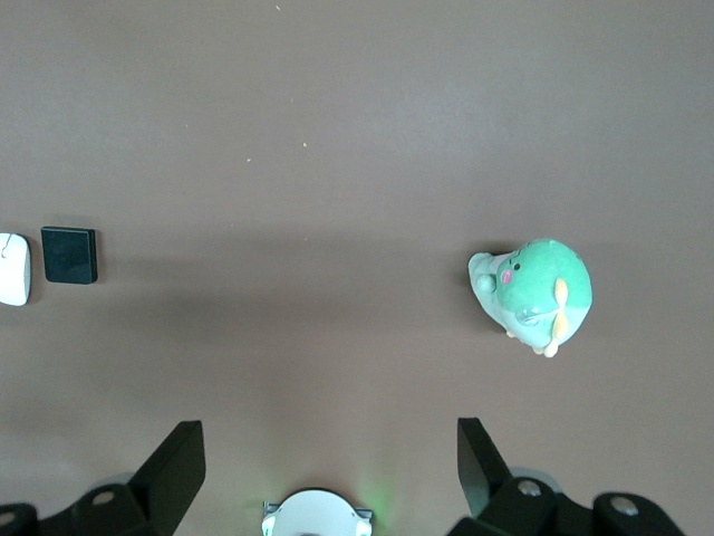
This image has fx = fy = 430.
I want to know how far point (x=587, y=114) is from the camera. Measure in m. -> 0.582 m
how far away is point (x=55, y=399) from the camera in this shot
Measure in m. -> 0.720 m
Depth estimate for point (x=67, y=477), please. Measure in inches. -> 29.7 in
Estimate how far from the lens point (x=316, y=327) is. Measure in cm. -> 66.9 cm
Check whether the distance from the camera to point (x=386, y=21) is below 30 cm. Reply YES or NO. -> NO
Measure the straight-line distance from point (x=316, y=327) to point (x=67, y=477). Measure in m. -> 0.534 m
